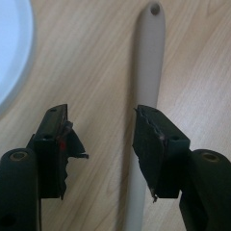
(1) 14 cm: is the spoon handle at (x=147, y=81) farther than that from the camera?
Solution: Yes.
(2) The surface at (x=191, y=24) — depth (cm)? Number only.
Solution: 21
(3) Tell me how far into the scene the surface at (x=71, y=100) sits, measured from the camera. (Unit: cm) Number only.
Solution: 18
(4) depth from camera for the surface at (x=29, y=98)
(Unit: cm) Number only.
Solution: 17
